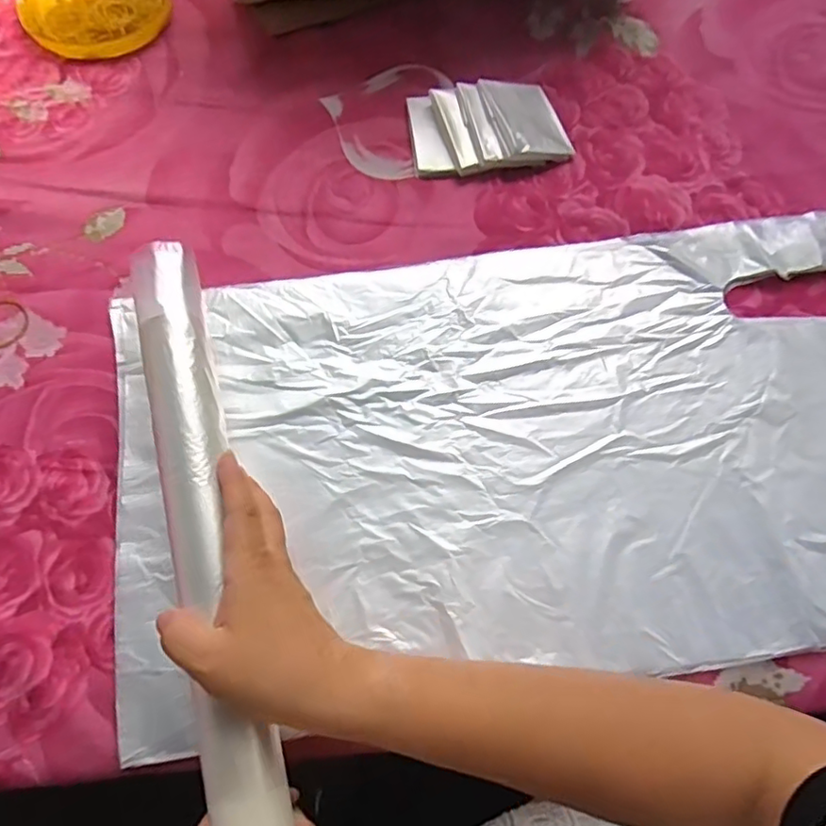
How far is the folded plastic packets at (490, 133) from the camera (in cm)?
50.4
